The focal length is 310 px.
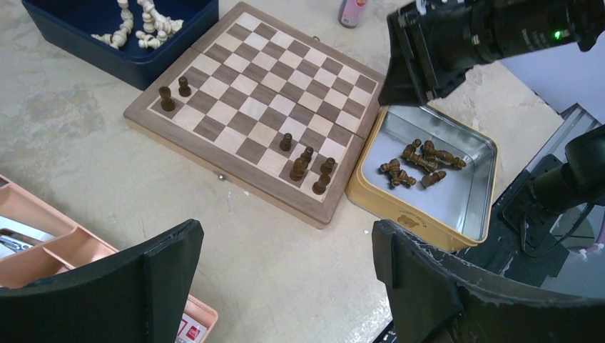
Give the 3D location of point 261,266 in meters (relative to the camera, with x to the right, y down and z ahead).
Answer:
(-0.053, 0.107, 0.357)

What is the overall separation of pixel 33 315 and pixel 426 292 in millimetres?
92

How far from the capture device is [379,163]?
46.0cm

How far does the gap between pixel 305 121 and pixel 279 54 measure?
0.419 ft

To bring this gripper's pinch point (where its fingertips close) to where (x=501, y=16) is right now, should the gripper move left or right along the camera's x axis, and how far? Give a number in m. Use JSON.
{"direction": "right", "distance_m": 0.163}

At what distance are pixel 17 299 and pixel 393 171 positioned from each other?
0.43 metres

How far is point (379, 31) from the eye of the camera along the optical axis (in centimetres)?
60.8

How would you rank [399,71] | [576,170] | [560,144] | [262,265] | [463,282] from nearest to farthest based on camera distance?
[463,282] → [399,71] → [262,265] → [576,170] → [560,144]

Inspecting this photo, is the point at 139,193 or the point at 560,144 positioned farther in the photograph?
the point at 560,144

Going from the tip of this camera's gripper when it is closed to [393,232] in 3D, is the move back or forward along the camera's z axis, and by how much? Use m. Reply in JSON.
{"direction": "back", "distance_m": 0.025}

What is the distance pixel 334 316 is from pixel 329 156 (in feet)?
0.65

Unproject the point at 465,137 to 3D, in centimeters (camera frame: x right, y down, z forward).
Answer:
(24.8, -5.8, 47.8)

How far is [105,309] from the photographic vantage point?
3.00 inches

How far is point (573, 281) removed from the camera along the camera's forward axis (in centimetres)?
44.1

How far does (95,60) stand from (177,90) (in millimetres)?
117

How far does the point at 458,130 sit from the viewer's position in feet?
1.56

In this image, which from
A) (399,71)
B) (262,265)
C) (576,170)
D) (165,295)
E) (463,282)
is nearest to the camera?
(463,282)

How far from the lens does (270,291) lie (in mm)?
348

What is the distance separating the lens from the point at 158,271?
0.335 feet

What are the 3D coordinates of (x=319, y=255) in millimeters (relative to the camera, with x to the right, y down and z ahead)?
(15, 100, 380)

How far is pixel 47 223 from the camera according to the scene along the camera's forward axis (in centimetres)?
29.5

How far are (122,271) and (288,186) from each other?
0.30 meters

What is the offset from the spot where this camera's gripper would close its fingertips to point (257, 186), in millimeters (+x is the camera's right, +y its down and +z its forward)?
(-52, -10, 225)

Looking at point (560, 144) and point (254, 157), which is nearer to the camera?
point (254, 157)

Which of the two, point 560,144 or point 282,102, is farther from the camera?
point 560,144

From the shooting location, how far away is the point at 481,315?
2.42 inches

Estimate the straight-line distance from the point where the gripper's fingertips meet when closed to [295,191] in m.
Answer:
0.23
